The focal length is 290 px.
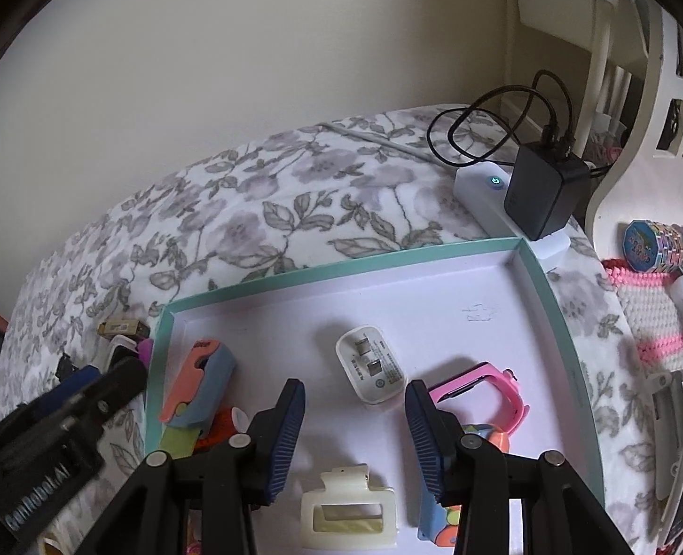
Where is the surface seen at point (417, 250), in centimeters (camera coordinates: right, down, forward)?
(5.2, -1.9, 19.5)

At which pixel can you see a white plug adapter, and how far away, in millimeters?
[371, 369], 140 millimeters

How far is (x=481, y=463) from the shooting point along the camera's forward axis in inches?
2.28

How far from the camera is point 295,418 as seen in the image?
0.101 m

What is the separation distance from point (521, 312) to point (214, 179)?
0.397 m

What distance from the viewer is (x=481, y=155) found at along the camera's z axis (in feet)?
0.969

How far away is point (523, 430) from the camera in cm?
13.7

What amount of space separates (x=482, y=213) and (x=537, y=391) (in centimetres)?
15.2

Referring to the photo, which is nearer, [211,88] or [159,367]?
[159,367]

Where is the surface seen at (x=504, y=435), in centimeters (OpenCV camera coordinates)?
(7.9, 7.4, 10.8)

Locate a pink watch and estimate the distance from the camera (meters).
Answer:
[483, 393], 0.157 meters

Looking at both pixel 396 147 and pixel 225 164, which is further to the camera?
pixel 225 164

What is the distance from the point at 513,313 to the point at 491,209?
87 millimetres

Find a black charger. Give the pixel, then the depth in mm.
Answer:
(545, 195), 150 mm

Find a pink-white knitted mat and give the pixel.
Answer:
(648, 308)

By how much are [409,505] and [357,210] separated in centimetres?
24.2

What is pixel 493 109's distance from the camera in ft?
1.325

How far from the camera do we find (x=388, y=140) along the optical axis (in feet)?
1.078

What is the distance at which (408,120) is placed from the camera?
0.361 metres

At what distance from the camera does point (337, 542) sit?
10.0 cm

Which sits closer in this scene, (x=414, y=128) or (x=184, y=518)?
(x=184, y=518)

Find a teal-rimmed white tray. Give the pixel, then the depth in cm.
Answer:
(542,285), 16.5 cm

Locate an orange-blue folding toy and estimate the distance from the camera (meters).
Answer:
[197, 388], 0.161 meters
